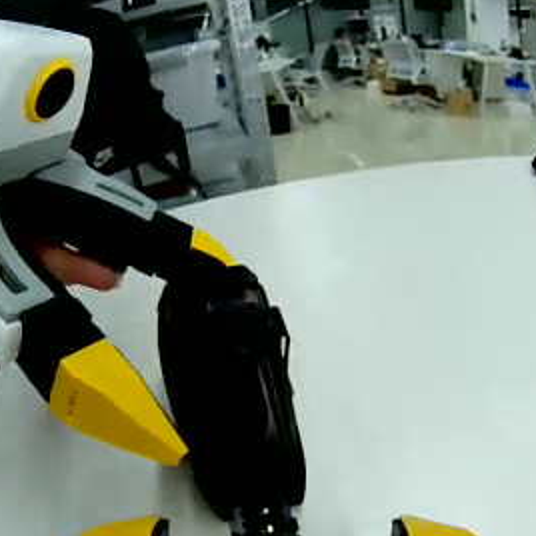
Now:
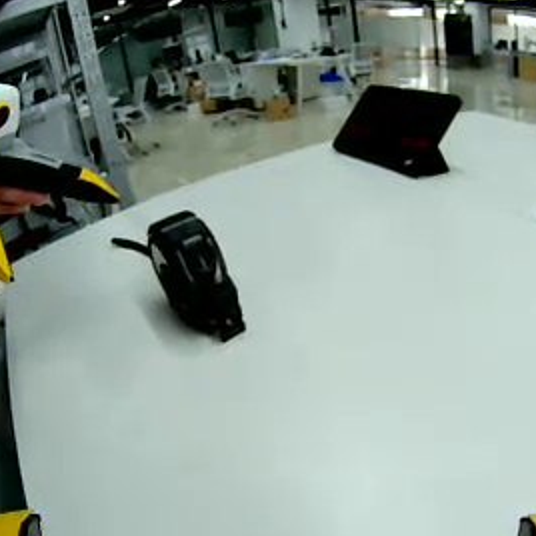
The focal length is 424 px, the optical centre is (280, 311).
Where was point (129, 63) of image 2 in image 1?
[311, 28]
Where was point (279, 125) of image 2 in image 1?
[459, 121]
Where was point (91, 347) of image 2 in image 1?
[70, 437]
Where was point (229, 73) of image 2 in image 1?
[413, 56]
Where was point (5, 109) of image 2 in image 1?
moved
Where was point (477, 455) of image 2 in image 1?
out of view
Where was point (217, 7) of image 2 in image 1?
out of view
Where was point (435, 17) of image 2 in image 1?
out of view
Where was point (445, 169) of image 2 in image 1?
out of view
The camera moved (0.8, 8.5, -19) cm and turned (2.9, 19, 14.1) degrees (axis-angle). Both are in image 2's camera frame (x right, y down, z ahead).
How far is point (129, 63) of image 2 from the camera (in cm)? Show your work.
Match in image 1: (311, 28)
Lens distortion: too large to triangulate
Depth by eye ≈ 489.9 cm
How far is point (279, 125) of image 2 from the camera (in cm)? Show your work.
Match in image 1: (459, 121)
Lens distortion: too large to triangulate
Depth by eye ≈ 368.7 cm
